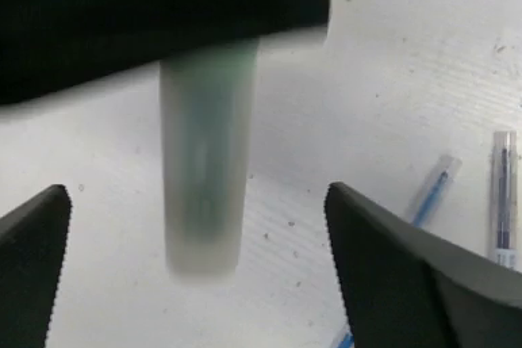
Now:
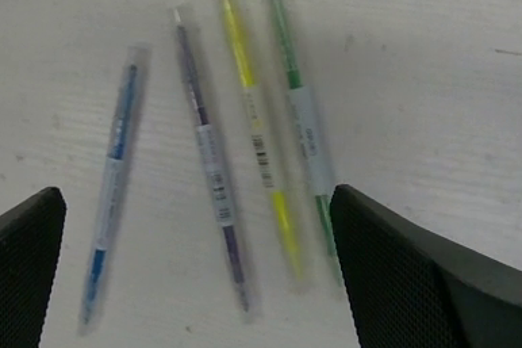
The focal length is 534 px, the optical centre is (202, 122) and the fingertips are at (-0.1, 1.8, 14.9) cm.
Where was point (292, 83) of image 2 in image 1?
out of view
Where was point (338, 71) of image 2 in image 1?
out of view
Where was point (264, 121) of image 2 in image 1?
out of view
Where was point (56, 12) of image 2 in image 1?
[376, 103]
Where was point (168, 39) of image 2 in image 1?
[486, 158]
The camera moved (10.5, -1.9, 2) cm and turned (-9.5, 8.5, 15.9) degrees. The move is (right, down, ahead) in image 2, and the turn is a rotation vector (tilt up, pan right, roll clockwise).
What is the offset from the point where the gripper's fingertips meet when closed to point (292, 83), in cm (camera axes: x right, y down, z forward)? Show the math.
Same point in image 1: out of view, so can't triangulate
Depth by eye ≈ 23.2 cm
Right of the camera = (x − centre x) × depth ÷ focal length = (292 − 202) × 23.2 ÷ 534 = 3.9 cm
Down from the camera = (y − centre y) × depth ÷ focal length = (83 − 122) × 23.2 ÷ 534 = -1.7 cm
From the fingertips = (right, down, depth) − fingertips = (3.9, -1.7, 23.2) − (-0.1, 1.8, 14.9) = (4.0, -3.5, 8.3) cm
Is that point where the fingertips would close? no
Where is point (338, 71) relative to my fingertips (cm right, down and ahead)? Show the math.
Same point in image 1: out of view, so can't triangulate
Depth by eye ≈ 22.9 cm
Right of the camera = (x − centre x) × depth ÷ focal length = (338 − 202) × 22.9 ÷ 534 = 5.8 cm
Down from the camera = (y − centre y) × depth ÷ focal length = (71 − 122) × 22.9 ÷ 534 = -2.2 cm
From the fingertips = (right, down, depth) − fingertips = (5.8, -2.2, 22.9) − (-0.1, 1.8, 14.9) = (5.9, -4.0, 8.0) cm
Is that point where the fingertips would close? no
